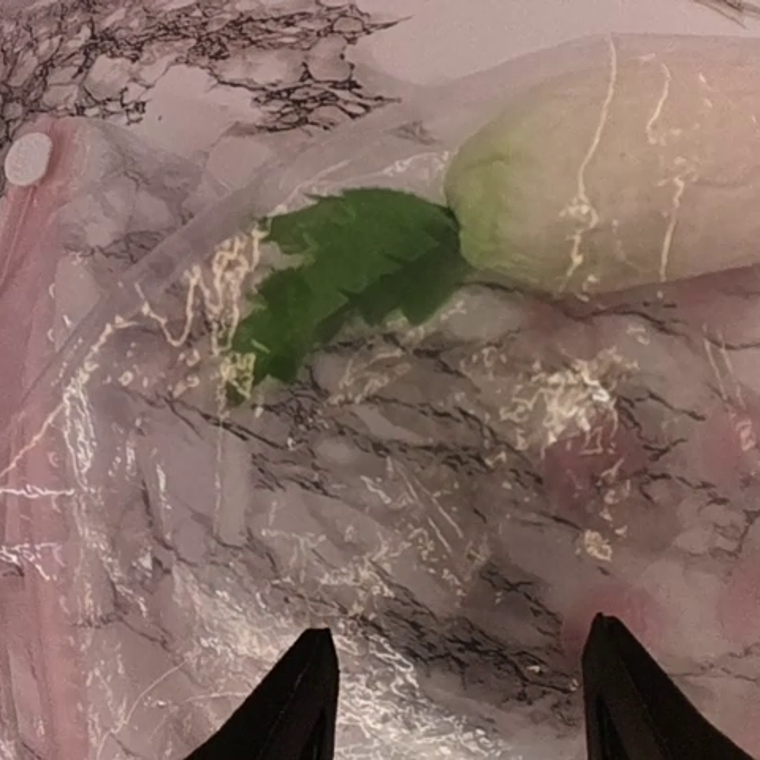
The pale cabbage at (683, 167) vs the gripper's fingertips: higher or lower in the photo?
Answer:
Higher
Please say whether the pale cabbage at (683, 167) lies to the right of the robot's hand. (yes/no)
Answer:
Yes
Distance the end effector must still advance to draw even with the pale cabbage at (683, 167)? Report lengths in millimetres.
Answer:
38
